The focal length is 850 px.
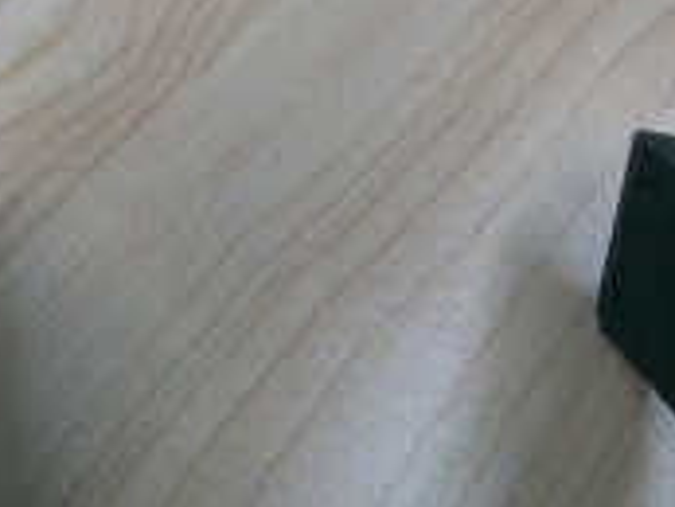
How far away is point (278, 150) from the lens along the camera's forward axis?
0.110 m

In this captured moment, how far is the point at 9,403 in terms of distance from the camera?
94 mm

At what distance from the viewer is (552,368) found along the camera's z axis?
0.348 ft

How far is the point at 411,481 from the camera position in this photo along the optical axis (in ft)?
0.324

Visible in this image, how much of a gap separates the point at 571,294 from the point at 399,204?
0.92 inches

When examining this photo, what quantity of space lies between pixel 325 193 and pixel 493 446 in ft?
0.118

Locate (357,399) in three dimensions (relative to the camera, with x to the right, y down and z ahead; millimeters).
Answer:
(2, 17, 101)

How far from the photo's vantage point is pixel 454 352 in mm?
105

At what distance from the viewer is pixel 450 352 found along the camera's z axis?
0.105m

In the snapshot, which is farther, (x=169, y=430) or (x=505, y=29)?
(x=505, y=29)

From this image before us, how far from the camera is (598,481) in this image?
0.102 metres

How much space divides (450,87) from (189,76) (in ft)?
0.116

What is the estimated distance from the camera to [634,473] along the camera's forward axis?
103 millimetres

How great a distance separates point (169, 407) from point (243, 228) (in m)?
0.024

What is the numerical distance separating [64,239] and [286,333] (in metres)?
0.030

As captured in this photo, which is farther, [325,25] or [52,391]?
[325,25]

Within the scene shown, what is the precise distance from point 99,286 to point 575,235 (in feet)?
0.197

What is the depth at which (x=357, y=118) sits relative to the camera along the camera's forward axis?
0.114 meters

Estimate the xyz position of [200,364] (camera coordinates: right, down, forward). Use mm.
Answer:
(-16, 13, 99)

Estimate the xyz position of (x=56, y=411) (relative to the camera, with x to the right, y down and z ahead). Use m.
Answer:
(-0.032, 0.018, 0.095)
